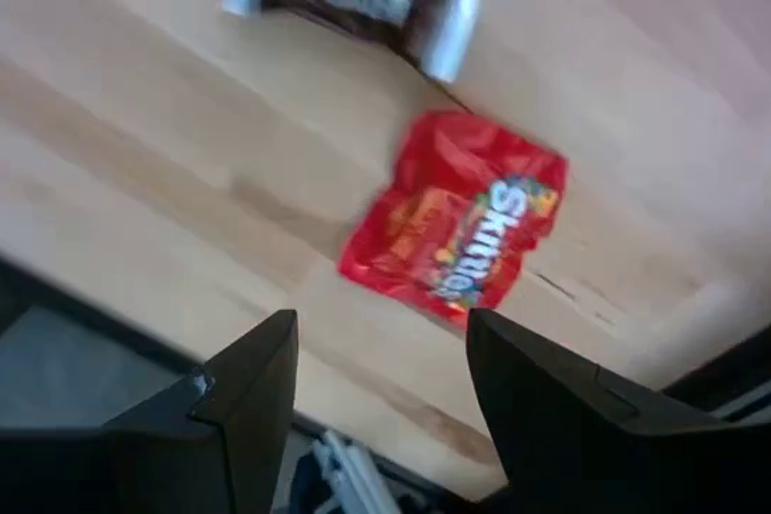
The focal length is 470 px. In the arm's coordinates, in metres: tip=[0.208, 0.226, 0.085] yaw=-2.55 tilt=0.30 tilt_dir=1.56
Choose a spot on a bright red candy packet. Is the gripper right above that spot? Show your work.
Bright red candy packet: at (461, 214)
Spot straight below the gripper: (416, 186)
Error right in the image: about 0.018 m
Error up in the image: about -0.011 m
Image right, in the arm's axes = (cos(yaw), sin(yaw)) = (cos(-2.55), sin(-2.55)) = (-0.830, -0.558)
Image up, in the arm's axes = (-sin(yaw), cos(yaw)) = (0.558, -0.830)
Move = error right * image right + error up * image up = 0.018 * (-0.830, -0.558) + (-0.011) * (0.558, -0.830) = (-0.021, -0.001) m
Target = tip + move = (0.208, 0.226) + (-0.021, -0.001) = (0.187, 0.225) m
Length of the move = sqrt((-0.021)^2 + (-0.001)^2) = 0.021 m
Lined up (within 0.02 m)? 0.021 >= 0.02, so no
